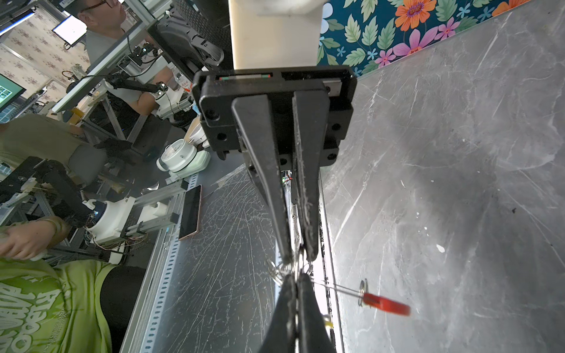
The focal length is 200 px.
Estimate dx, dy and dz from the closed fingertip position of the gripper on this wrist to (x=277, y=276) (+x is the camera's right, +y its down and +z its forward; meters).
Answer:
(-0.035, 0.149, 0.305)

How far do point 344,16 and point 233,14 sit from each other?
588 millimetres

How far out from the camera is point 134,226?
2.334ft

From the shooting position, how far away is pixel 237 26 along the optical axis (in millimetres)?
103

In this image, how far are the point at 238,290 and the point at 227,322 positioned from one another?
58 mm

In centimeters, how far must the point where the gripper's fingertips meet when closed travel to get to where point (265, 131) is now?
7.2

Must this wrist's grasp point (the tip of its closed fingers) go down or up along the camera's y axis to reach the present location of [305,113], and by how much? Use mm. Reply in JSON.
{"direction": "up", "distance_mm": 80}

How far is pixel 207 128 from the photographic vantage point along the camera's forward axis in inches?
5.02

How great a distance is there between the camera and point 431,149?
41.9 centimetres

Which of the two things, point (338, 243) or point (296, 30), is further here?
point (338, 243)

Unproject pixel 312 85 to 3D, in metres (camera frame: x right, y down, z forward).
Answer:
(0.010, -0.047, 0.117)

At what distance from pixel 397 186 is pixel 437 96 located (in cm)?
23.8

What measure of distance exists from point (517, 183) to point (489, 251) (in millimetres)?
123

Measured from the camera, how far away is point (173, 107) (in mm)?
1125

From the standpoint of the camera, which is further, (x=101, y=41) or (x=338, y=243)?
(x=101, y=41)

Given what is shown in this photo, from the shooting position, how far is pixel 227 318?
42.8 centimetres

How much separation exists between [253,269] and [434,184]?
41.5 centimetres

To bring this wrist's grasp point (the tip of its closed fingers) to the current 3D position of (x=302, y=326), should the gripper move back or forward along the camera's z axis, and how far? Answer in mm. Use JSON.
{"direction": "back", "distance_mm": 31}

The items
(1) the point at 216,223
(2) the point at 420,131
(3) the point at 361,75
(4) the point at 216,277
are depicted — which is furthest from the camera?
(3) the point at 361,75

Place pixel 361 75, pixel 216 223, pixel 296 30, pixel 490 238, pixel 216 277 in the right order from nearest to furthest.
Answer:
1. pixel 296 30
2. pixel 490 238
3. pixel 216 277
4. pixel 216 223
5. pixel 361 75

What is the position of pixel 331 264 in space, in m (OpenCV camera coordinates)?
(0.070, 0.175, 0.396)

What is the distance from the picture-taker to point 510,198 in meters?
0.325

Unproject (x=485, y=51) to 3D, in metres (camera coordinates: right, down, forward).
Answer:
(0.451, -0.267, 0.474)

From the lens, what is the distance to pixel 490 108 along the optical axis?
0.406 meters

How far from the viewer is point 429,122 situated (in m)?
0.449

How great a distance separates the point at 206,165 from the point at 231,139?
64.8cm

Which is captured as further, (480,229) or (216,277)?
(216,277)
